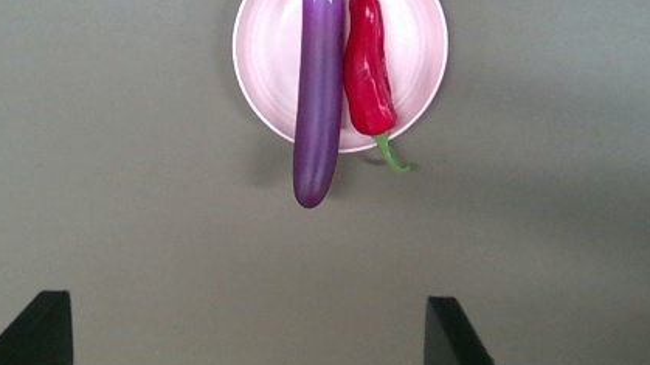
> To point the jaws dead-on at the pink plate at (414, 30), how much should they move horizontally and vertically in the gripper's frame?
right 13.0 centimeters, up 9.6 centimeters
> Would the gripper still be short of the pink plate at (414, 30) after advancing 100 centimeters in the direction it points?
no
